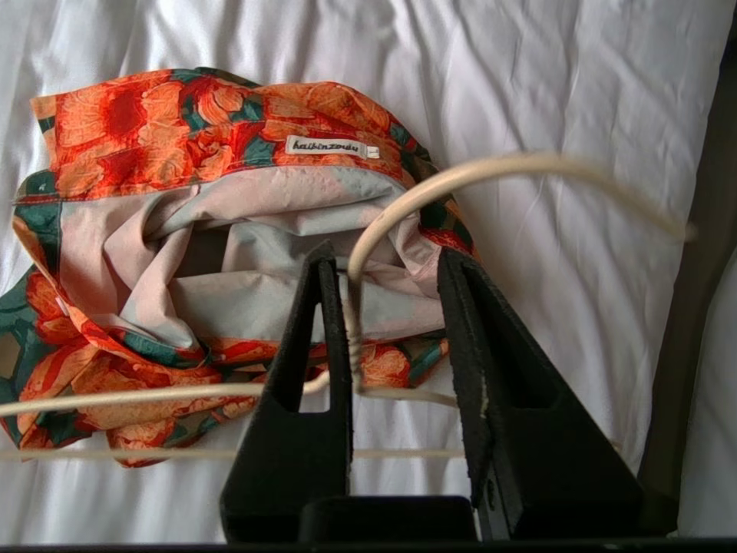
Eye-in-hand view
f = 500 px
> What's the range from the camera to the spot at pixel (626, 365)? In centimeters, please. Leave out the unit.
49.5
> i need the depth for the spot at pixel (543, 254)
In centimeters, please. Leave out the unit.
46.9
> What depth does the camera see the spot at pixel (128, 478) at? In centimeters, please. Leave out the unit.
36.0
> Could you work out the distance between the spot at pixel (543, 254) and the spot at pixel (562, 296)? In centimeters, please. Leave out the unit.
4.4
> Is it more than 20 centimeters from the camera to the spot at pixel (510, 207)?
Yep
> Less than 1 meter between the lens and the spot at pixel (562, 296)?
Yep
